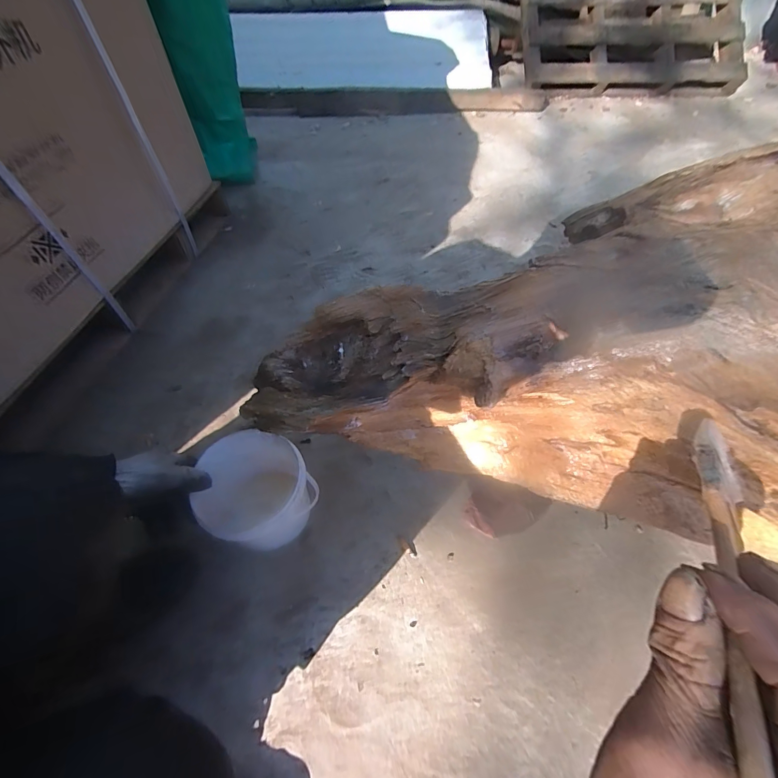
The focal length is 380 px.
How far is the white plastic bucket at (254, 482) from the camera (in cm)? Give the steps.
Endpoints: (188, 496), (318, 496)
Real size ≈ 20.9 cm
Size in the image = 318 - 188 = 130 px
Depth = focal length * real size / size in the image = 380 * 20.9 / 130 = 61.1 cm
